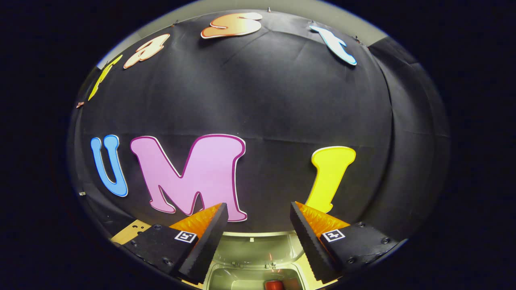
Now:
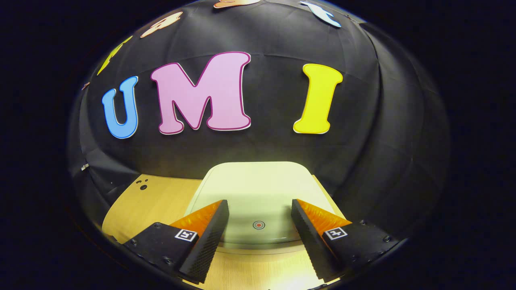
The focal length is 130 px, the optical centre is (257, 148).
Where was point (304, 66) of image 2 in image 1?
[314, 154]
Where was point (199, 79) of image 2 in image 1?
[184, 169]
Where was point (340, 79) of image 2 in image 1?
[352, 159]
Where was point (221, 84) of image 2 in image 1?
[210, 180]
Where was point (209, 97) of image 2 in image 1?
[198, 192]
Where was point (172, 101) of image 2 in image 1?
[158, 186]
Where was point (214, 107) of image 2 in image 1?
[205, 202]
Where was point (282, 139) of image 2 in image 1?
[282, 224]
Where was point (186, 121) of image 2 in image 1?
[177, 206]
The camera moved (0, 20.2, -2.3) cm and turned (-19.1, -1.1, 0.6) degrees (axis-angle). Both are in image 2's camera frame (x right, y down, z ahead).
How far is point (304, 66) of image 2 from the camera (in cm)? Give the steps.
Match in image 1: (314, 154)
Lens distortion: too large to triangulate
Depth by eye ≈ 30.3 cm
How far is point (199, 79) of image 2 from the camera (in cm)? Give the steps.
Match in image 1: (184, 169)
Lens distortion: too large to triangulate
Depth by eye ≈ 30.9 cm
